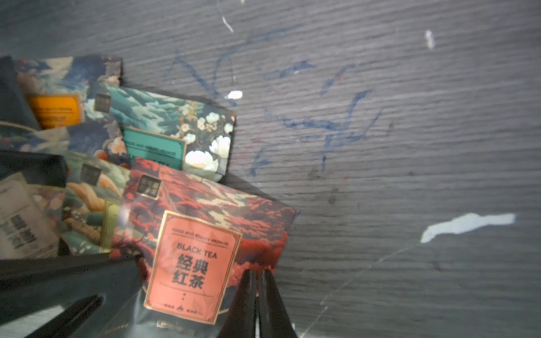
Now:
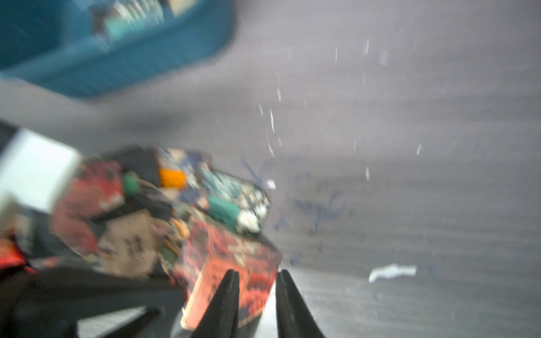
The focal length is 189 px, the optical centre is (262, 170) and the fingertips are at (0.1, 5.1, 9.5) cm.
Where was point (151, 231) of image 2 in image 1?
[39, 207]
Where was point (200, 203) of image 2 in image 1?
[111, 148]
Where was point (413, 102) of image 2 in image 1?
out of view
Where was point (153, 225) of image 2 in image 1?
[39, 197]
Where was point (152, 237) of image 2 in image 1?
[45, 216]
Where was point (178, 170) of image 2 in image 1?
[67, 96]
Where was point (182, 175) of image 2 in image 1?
[74, 103]
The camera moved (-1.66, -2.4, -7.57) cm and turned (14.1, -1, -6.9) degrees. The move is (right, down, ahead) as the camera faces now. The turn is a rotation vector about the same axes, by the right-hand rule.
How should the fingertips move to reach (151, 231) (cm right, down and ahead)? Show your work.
Same point in image 1: (39, 207)
Lens distortion: small
With the camera's turn undone = (39, 207) rotated by (-14.1, 1, 6.9) degrees = (27, 228)
Shift in x = 27 - 151 = -124 px
Pixels from centre = 27 - 262 = -235 px
Depth = (focal length · move right - pixels from centre · move ahead) / shift = (189 · (-1.66) - (-235) · (-7.57)) / (-124) = (-313.74 - 1778.95) / (-124) = -2092.69 / (-124) = 16.9 cm
Right of the camera ≈ -9.9 cm
Down from the camera ≈ 5.1 cm
From the fingertips = (right, down, depth) - fingertips = (-9.9, 5.1, 16.9) - (0.1, 5.1, 9.5) = (-10.0, 0.0, 7.4) cm
If I closed now, would that point be between the fingertips? no
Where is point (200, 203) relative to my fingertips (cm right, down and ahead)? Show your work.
Same point in image 1: (111, 148)
Lens distortion: small
With the camera's turn undone = (111, 148) rotated by (-14.1, 1, 6.9) degrees = (119, 177)
Shift in x = 119 - 200 = -81 px
Pixels from centre = 119 - 262 = -143 px
Depth = (focal length · move right - pixels from centre · move ahead) / shift = (189 · (-1.66) - (-143) · (-7.57)) / (-81) = (-313.74 - 1082.51) / (-81) = -1396.25 / (-81) = 17.2 cm
Right of the camera ≈ -5.7 cm
Down from the camera ≈ 2.8 cm
From the fingertips = (right, down, depth) - fingertips = (-5.7, 2.8, 17.2) - (0.1, 5.1, 9.5) = (-5.8, -2.3, 7.7) cm
If I closed now, would that point be between the fingertips? no
